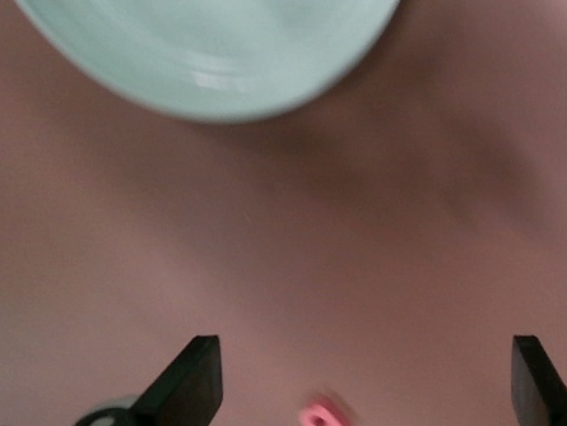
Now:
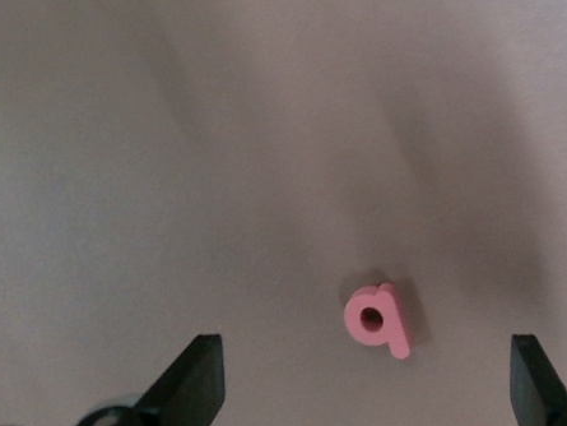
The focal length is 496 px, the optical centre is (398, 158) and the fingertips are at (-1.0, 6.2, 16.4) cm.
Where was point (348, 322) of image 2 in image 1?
[303, 422]
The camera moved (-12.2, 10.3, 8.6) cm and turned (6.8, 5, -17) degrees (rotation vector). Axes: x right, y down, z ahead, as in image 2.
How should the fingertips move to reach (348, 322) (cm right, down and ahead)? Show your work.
Same point in image 1: (303, 422)
Lens distortion: small
Corrected for the turn = (303, 422) rotated by (-6.8, -5, 17) degrees = (159, 460)
Disparity in x = 159 - 348 = -189 px
Pixels from centre = 159 - 398 = -239 px
Depth = (focal length · move right - pixels from centre · move ahead) / disparity = (496 · (-12.2) - (-239) · 8.6) / (-189) = (-6051.2 - (-2055.4)) / (-189) = -3995.8 / (-189) = 21.1 cm
Right of the camera = (x - centre x) · depth / focal length = (348 - 398) · 21.1 / 496 = -2.1 cm
Down from the camera = (y - centre y) · depth / focal length = (322 - 158) · 21.1 / 496 = 7.0 cm
From the fingertips = (right, down, depth) - fingertips = (-2.1, 7.0, 21.1) - (-1.0, 6.2, 16.4) = (-1.1, 0.8, 4.7) cm
Is that point where the fingertips would close? no
